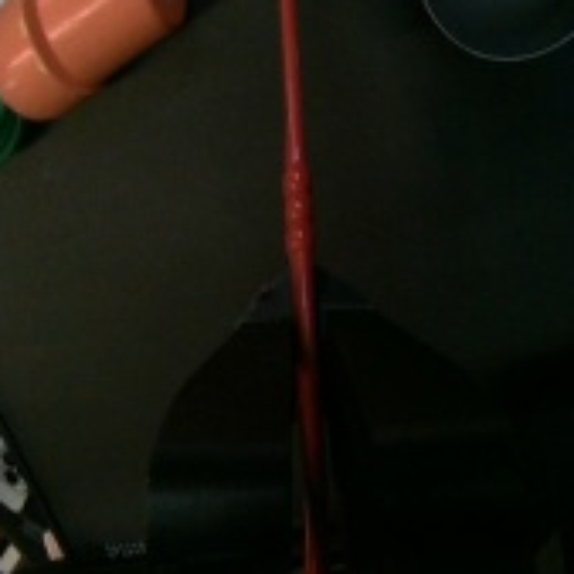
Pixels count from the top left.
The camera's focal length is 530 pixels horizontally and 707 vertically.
true distance the carrot at <79, 8> to the spot at <487, 263> - 159 mm.
larger camera distance the spot at <541, 324> or the spot at <100, 15> - The spot at <541, 324>.
Euclidean the spot at <378, 83>–the spot at <73, 310> - 175 mm.
camera-nearest of the spot at <388, 270> and the spot at <73, 310> - The spot at <388, 270>.
depth to the carrot at <79, 8> - 167 mm.
the spot at <487, 263> depth estimate - 201 mm.
